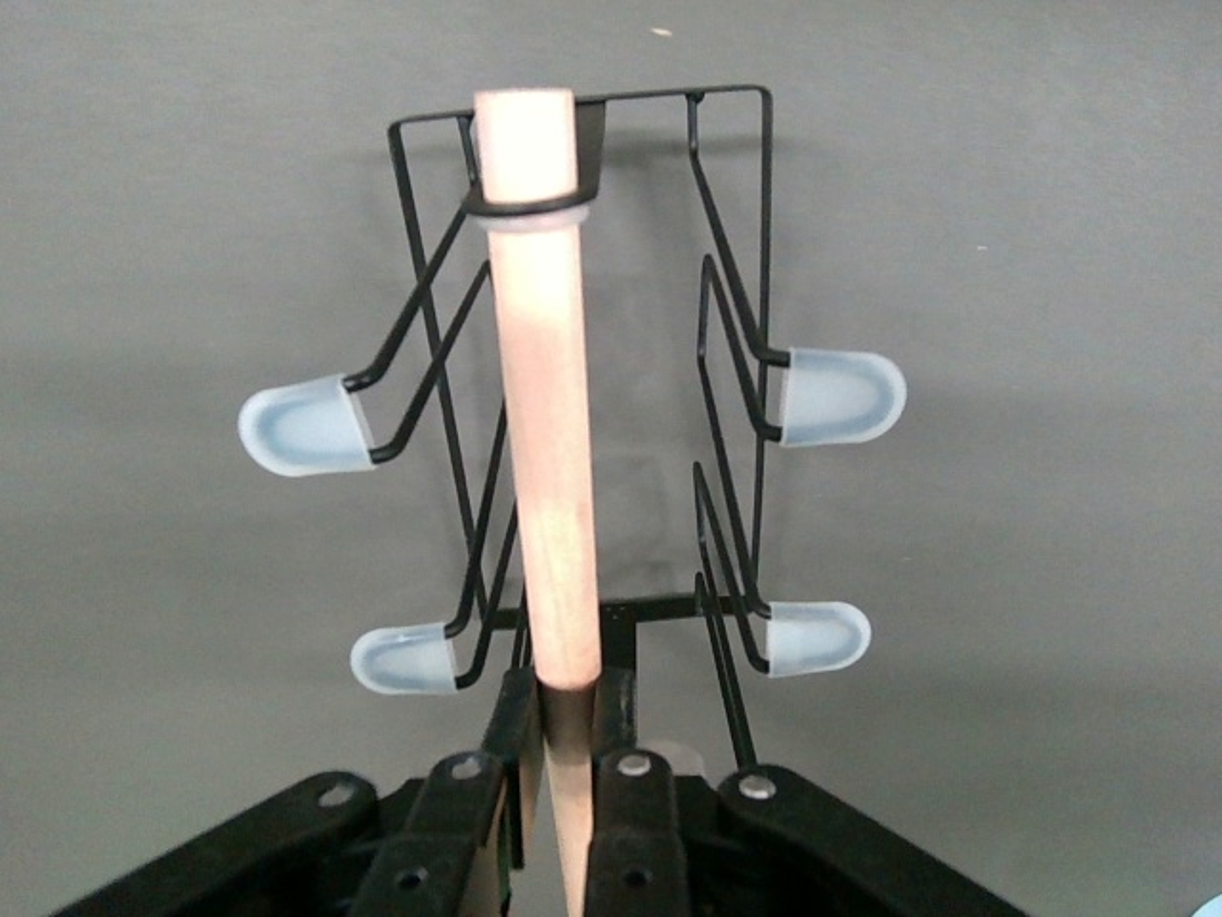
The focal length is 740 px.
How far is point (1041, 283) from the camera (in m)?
0.327
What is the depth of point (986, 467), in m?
0.354
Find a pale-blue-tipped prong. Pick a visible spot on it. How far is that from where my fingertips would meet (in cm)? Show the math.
Where the fingertips would meet: pixel (570, 746), depth ≈ 16.4 cm
Pale-blue-tipped prong: pixel (302, 428), depth ≈ 12.5 cm
Ahead = object depth − fingertip depth = 12.5 − 16.4 = -3.9 cm
Right of the fingertips ≈ -4.3 cm
Down from the fingertips ≈ -6.9 cm
Straight-line distance = √(ahead² + right² + down²) = √((-3.9)² + (-4.3)² + (-6.9)²) = 9.0 cm
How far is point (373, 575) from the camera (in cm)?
36.7
